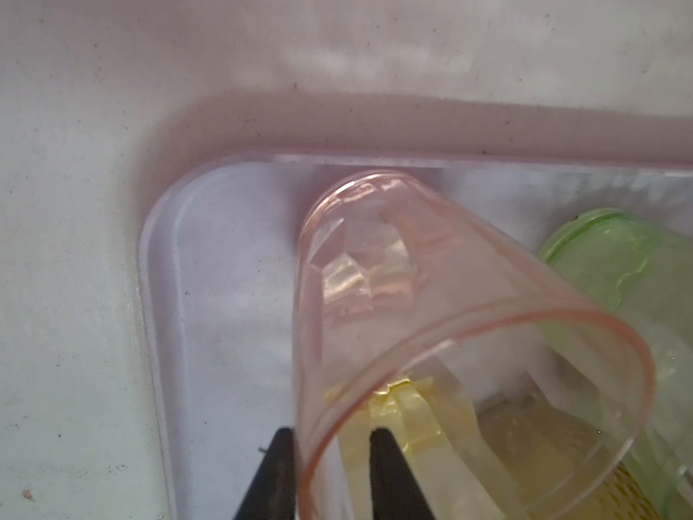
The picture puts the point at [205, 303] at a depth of six inches.
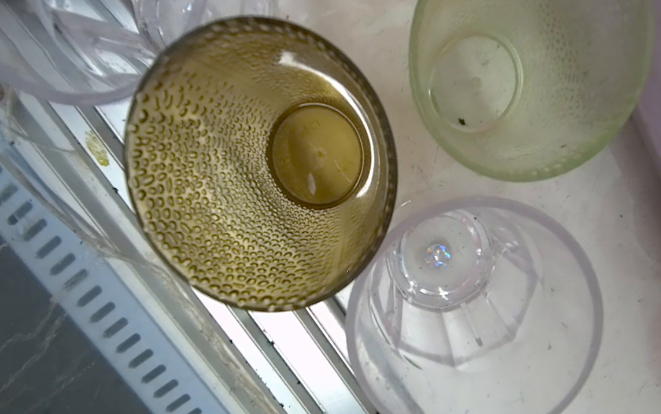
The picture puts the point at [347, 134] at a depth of eight inches.
